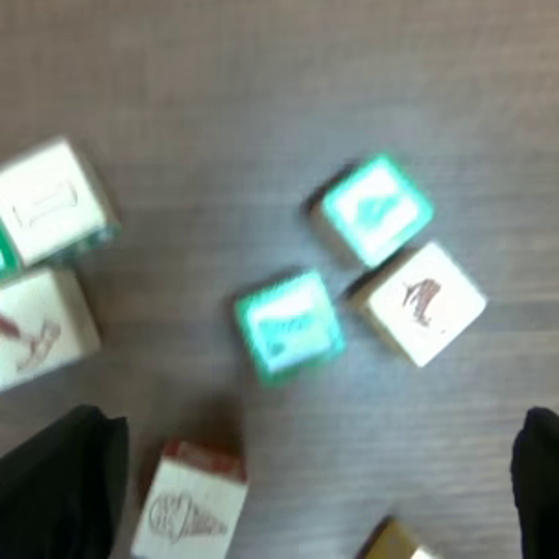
- measured distance the hammer-print cube seen at [47, 196] to the green-faced cube seen at [288, 325]: 9cm
- the hammer-print cube seen at [47, 196] width: 3cm
- the small pale cube seen at [30, 321] depth estimate: 19cm
